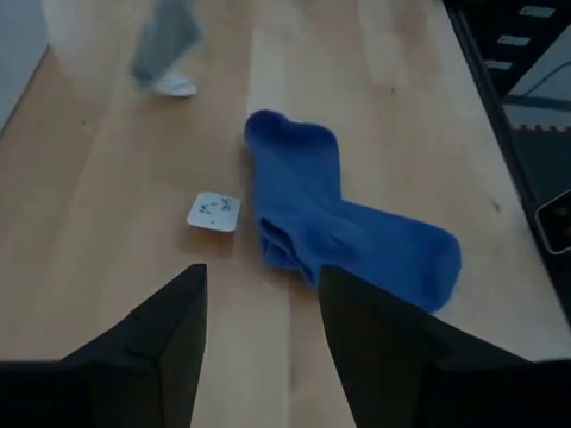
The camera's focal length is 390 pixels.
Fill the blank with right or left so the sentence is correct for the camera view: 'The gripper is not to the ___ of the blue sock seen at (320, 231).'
right
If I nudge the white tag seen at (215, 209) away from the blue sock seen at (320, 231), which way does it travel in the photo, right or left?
left
